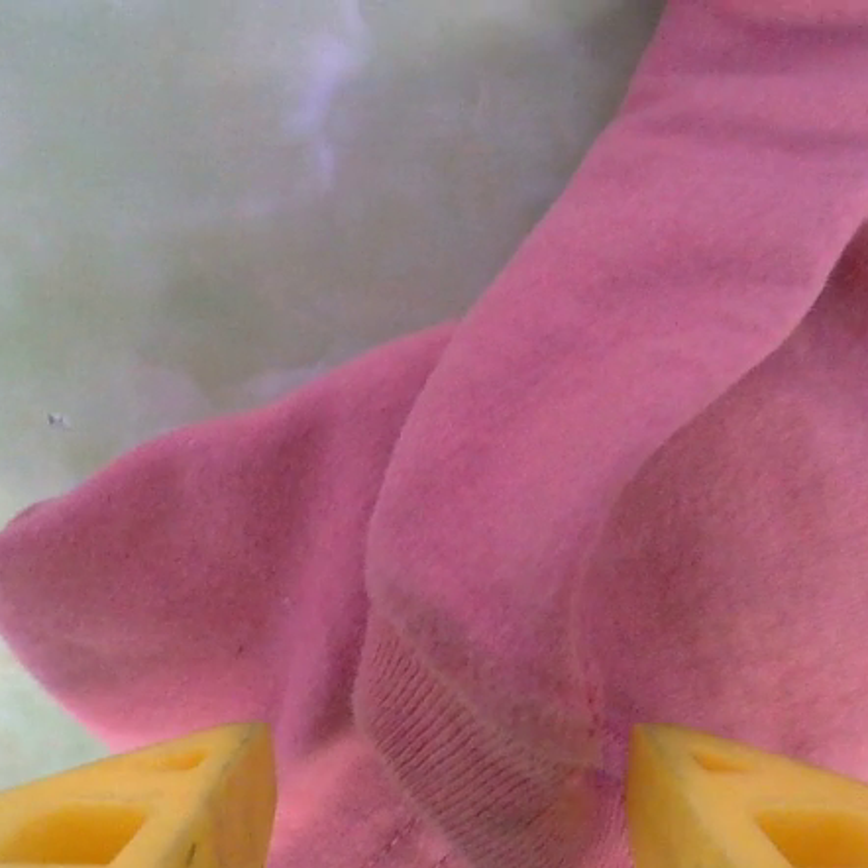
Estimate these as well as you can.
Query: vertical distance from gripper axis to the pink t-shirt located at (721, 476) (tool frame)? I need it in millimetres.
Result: Up by 18 mm.
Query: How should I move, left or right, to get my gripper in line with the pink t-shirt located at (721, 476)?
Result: Right.
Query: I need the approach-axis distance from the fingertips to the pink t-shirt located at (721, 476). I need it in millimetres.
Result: 28 mm.
